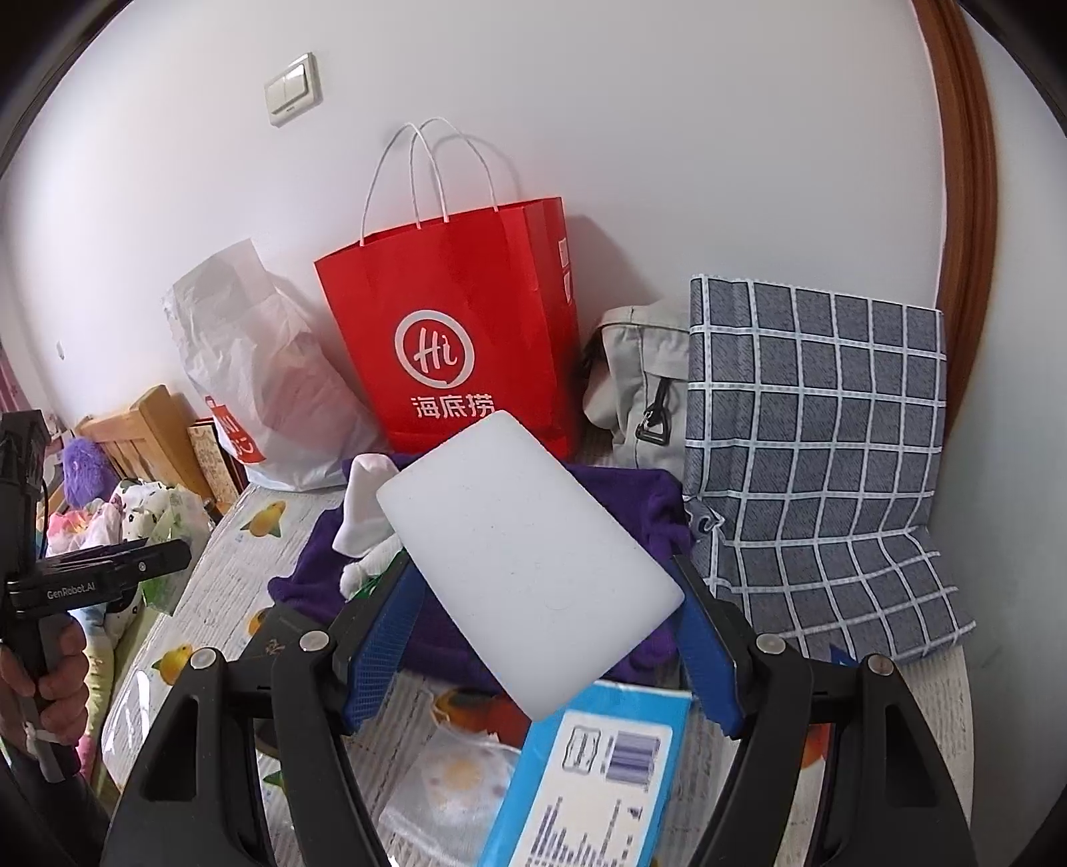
camera frame is x right, y up, z backward. where is the grey pouch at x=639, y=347, in m?
Answer:
(0.087, 0.094, -0.353)
